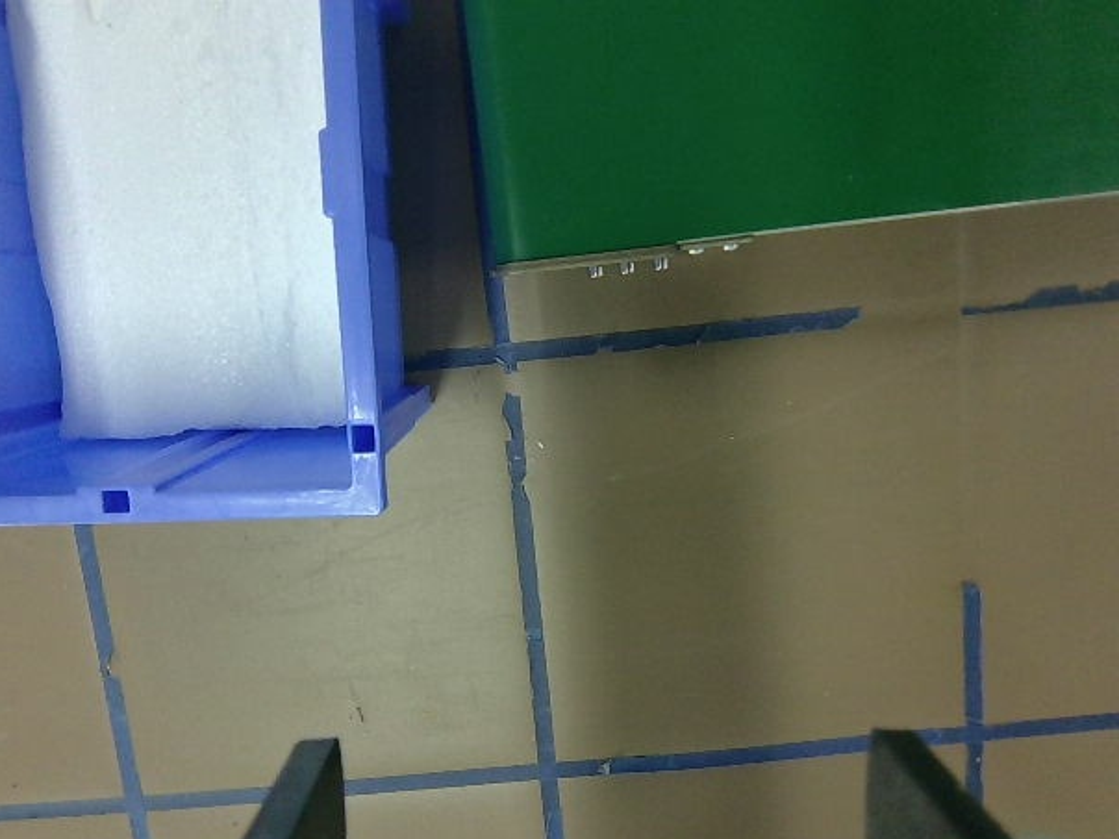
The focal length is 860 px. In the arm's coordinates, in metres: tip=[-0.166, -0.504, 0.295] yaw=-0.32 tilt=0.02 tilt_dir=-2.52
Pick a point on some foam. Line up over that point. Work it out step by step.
Foam: at (175, 112)
Where the gripper would land: (564, 485)
Offset right in the picture ~ -0.176 m
Offset up in the picture ~ 0.183 m
Picture right, in the arm's axes = (cos(yaw), sin(yaw)) = (cos(-0.32), sin(-0.32)) = (0.949, -0.315)
Picture up, in the arm's axes = (-sin(yaw), cos(yaw)) = (0.315, 0.949)
Move = offset right * picture right + offset up * picture up = -0.176 * (0.949, -0.315) + 0.183 * (0.315, 0.949) = (-0.109, 0.229) m
Goal = tip + move = (-0.166, -0.504) + (-0.109, 0.229) = (-0.275, -0.275) m
Length of the move = sqrt((-0.109)**2 + 0.229**2) = 0.254 m
Lined up before moving (within 0.02 m)? 0.254 >= 0.02, so no
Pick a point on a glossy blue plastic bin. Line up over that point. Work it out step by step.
Glossy blue plastic bin: at (4, 471)
Where the gripper would land: (564, 485)
Offset right in the picture ~ -0.235 m
Offset up in the picture ~ 0.026 m
Picture right, in the arm's axes = (cos(yaw), sin(yaw)) = (cos(-0.32), sin(-0.32)) = (0.949, -0.315)
Picture up, in the arm's axes = (-sin(yaw), cos(yaw)) = (0.315, 0.949)
Move = offset right * picture right + offset up * picture up = -0.235 * (0.949, -0.315) + 0.026 * (0.315, 0.949) = (-0.215, 0.099) m
Goal = tip + move = (-0.166, -0.504) + (-0.215, 0.099) = (-0.381, -0.405) m
Length of the move = sqrt((-0.215)**2 + 0.099**2) = 0.237 m
Lined up before moving (within 0.02 m)? 0.237 >= 0.02, so no
